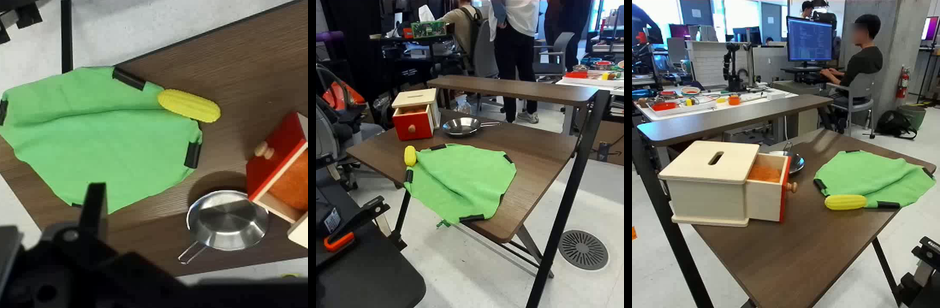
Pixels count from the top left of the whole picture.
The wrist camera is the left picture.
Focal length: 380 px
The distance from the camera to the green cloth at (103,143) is 63.1 centimetres.
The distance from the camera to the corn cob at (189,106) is 55.3 centimetres.
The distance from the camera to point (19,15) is 50.4 centimetres.
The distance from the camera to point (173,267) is 78.2 centimetres.
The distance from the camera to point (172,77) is 55.4 centimetres.
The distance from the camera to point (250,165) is 58.0 centimetres.
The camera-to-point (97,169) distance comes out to 66.2 centimetres.
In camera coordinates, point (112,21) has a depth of 117.3 centimetres.
